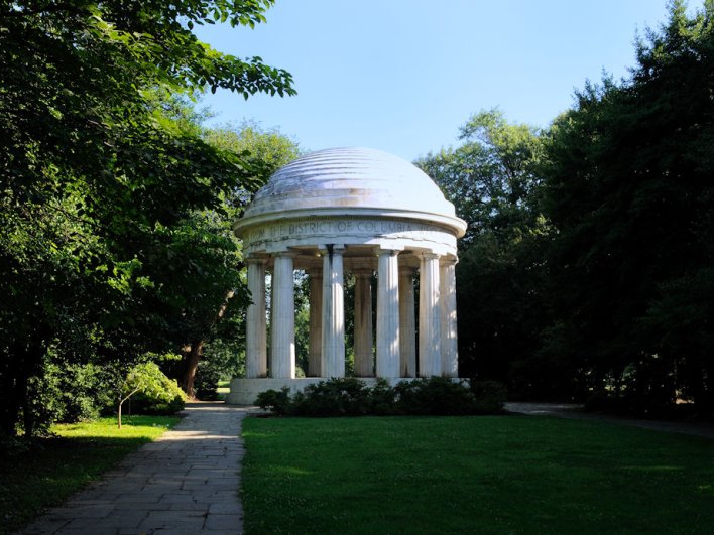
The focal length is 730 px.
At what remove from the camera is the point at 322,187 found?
116 ft

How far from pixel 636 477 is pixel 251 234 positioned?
88.0ft

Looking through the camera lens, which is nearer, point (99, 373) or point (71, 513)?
point (71, 513)

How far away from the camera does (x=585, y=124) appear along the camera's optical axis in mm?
31795

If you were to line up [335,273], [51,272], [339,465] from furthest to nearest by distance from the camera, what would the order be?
1. [335,273]
2. [339,465]
3. [51,272]

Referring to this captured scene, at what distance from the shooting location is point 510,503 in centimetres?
1097

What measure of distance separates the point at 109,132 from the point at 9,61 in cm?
175

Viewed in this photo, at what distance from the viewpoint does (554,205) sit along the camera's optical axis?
34066 millimetres

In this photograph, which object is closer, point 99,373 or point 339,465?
point 339,465

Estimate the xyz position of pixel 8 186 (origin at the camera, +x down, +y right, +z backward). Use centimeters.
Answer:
(-108, -466, -976)

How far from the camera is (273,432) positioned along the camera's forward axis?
73.5 feet

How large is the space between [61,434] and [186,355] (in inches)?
1032

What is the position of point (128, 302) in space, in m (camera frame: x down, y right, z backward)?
(0.68, -4.40, -14.08)

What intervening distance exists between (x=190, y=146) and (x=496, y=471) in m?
8.31

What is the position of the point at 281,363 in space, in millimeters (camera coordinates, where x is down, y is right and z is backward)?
(4648, -3648, -35578)

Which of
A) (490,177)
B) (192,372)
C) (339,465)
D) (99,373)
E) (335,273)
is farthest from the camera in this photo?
(490,177)

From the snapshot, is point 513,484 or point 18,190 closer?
point 18,190

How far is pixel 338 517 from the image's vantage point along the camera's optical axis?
988 centimetres

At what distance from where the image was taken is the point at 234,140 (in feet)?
169

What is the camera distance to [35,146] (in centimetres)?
1222

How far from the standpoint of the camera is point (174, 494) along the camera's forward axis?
12054mm

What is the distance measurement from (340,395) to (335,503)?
1969 cm

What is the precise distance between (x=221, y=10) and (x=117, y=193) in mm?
3402
